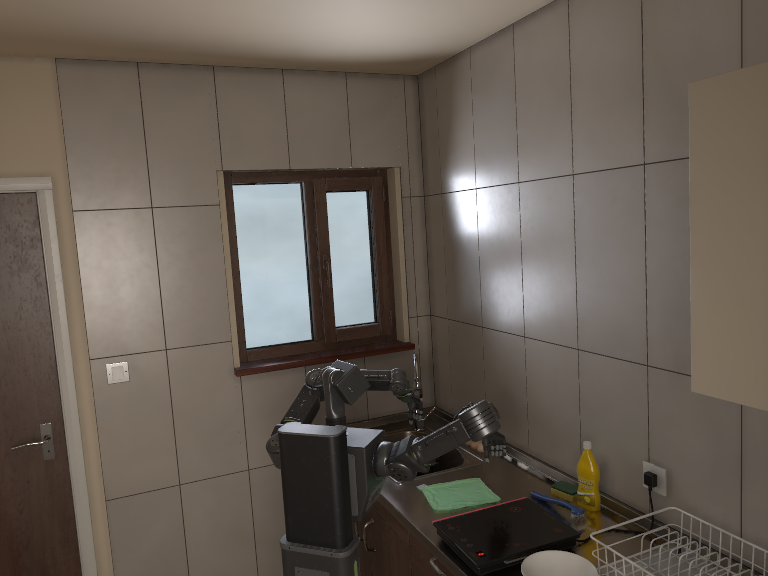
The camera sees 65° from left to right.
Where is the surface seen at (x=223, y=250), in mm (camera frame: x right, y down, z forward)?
(-701, -164, 2636)

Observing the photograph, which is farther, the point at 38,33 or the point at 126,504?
the point at 126,504

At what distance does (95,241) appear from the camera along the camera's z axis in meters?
2.43

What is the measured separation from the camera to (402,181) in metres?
2.96

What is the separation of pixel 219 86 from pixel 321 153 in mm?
521

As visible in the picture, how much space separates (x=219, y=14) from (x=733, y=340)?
1766mm

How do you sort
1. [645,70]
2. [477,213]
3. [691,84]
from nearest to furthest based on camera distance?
[691,84] < [645,70] < [477,213]

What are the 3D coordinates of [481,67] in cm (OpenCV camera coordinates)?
(39.7, -89.7, 245.7)

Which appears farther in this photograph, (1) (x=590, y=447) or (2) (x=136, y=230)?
(2) (x=136, y=230)

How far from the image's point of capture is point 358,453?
177.3cm

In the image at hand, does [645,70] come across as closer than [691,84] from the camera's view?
No

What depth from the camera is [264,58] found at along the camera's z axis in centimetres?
250.7

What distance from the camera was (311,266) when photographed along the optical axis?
2.90m

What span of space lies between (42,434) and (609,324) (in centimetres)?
218.8

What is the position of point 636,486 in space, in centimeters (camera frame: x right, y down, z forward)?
(79.9, 62.8, 191.0)

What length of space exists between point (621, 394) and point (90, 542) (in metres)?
2.17

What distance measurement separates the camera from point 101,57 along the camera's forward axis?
235.7cm

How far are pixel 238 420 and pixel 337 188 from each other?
1.17 meters

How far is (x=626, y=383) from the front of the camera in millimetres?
1906

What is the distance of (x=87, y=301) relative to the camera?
7.977ft

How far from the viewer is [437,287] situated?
298.0 centimetres

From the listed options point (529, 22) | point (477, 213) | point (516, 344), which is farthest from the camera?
point (477, 213)

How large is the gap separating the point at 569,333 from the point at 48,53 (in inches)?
85.99
